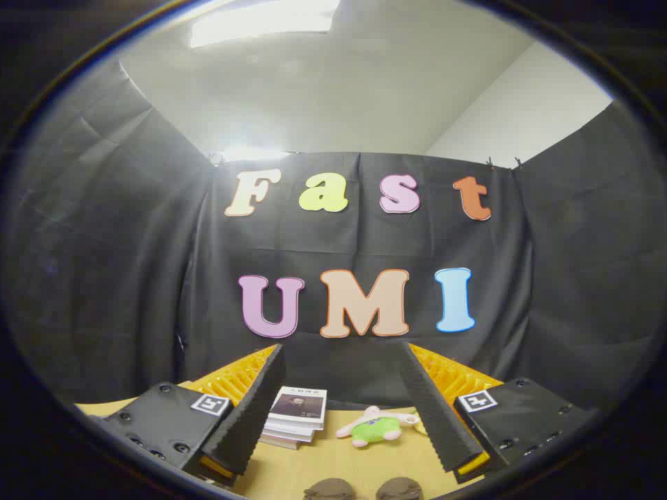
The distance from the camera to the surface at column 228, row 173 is 125.8 centimetres.
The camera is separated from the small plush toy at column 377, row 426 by 41.2 centimetres.
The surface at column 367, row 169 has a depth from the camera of 109.7 centimetres.
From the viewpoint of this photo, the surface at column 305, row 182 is 112.7 centimetres away.
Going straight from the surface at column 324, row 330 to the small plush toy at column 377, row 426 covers 51.0 centimetres.
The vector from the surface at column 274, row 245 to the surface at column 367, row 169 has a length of 63.8 centimetres.
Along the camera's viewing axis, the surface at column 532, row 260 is 77.5 centimetres out.
